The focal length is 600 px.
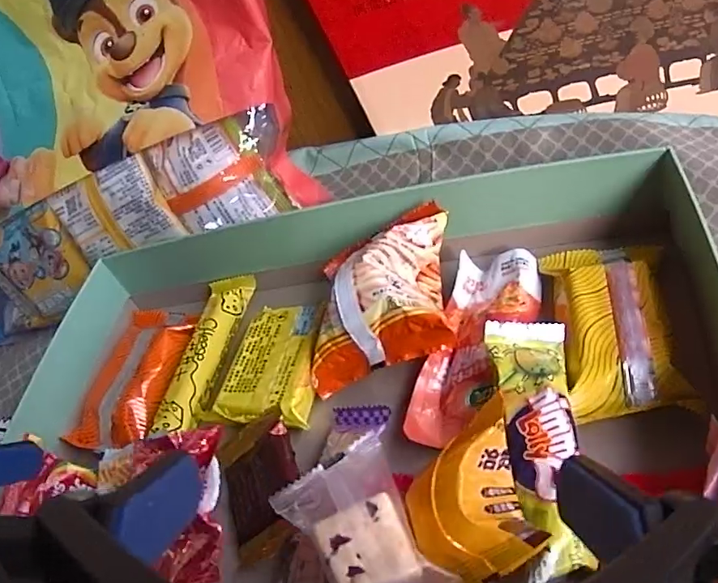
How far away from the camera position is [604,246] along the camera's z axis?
1.065 feet

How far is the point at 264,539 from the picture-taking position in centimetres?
25.7

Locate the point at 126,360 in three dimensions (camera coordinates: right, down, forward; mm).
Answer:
(-152, 44, 372)

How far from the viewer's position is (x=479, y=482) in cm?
20.9

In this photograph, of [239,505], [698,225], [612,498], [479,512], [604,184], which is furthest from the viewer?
[604,184]

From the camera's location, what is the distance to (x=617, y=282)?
0.274m

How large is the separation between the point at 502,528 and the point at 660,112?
0.329 meters

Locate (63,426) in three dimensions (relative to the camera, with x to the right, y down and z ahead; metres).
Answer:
(-0.194, 0.086, 0.354)

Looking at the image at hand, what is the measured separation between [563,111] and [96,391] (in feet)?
1.239

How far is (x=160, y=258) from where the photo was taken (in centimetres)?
40.0

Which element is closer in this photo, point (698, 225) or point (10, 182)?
point (698, 225)

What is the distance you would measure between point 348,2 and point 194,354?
24.9 centimetres

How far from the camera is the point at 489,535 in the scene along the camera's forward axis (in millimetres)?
198

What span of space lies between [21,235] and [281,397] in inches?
11.30

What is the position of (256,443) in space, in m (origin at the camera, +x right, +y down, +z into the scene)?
(-0.051, 0.075, 0.291)

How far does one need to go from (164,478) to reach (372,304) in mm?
178

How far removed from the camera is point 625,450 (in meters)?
0.234

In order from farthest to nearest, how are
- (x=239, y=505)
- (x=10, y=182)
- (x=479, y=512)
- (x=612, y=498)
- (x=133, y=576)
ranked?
(x=10, y=182)
(x=239, y=505)
(x=479, y=512)
(x=612, y=498)
(x=133, y=576)

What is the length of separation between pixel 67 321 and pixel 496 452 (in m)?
0.299

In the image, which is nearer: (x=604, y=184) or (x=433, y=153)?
(x=604, y=184)

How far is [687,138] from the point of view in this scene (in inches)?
13.84

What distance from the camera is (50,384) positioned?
1.153ft

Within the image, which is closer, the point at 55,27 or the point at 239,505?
the point at 239,505
